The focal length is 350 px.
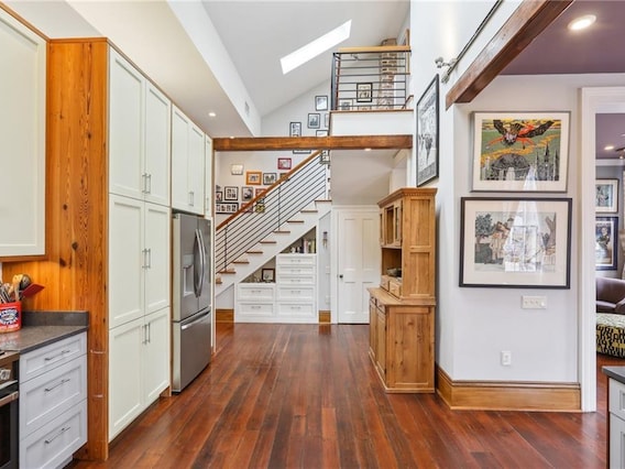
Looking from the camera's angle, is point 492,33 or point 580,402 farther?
point 580,402

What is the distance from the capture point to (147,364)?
2786mm

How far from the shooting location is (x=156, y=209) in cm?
290

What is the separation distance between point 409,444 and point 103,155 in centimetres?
288

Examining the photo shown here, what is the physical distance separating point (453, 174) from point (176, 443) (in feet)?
9.97

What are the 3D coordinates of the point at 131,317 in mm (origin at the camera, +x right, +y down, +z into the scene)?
(-1332, 611, 2530)

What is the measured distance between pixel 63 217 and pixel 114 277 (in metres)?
0.51

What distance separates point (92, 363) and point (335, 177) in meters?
4.13

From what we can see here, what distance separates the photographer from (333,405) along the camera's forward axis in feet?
9.98

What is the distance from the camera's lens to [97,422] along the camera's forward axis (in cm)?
224

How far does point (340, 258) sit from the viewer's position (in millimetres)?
6120

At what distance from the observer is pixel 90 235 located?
223 cm

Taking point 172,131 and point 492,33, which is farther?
point 172,131

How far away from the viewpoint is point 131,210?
254 centimetres

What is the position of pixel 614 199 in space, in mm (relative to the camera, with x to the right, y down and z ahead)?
(5284, -607, 6127)

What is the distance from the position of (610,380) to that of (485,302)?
4.69ft

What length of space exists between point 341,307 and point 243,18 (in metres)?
4.60

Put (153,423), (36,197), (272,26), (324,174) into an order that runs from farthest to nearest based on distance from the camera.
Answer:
(324,174), (272,26), (153,423), (36,197)

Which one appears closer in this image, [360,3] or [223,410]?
[223,410]

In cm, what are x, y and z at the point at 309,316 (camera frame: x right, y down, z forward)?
(-5, 147, 623)

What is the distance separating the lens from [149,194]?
2.77m

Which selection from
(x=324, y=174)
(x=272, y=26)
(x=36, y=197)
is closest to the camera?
(x=36, y=197)

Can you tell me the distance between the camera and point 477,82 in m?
2.54
